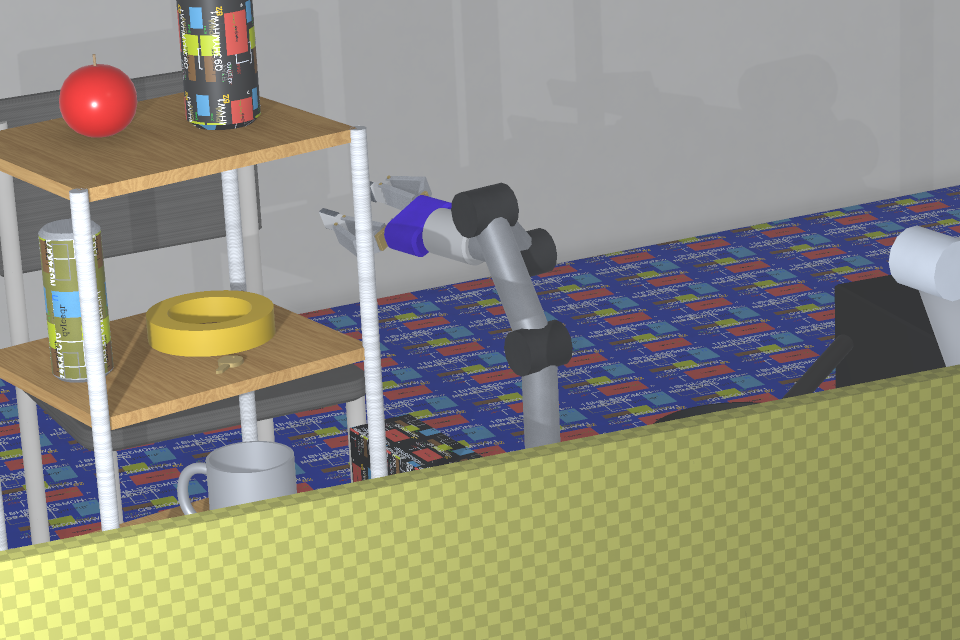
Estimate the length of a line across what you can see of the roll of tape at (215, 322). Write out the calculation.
True size: about 11.2 cm
Edges: (147, 328), (274, 318)
Size in pixels = sqrt((274 - 147)^2 + (328 - 318)^2) = 127 px
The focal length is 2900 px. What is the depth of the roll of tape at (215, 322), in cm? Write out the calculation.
Depth = focal length * true size / size in pixels = 2900 * 11.2 / 127 = 255.7 cm
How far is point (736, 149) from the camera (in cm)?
631.4
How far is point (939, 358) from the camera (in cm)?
430.6
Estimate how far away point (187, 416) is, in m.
4.070
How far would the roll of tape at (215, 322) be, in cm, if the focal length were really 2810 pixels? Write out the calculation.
Depth = focal length * true size / size in pixels = 2810 * 11.2 / 127 = 247.8 cm
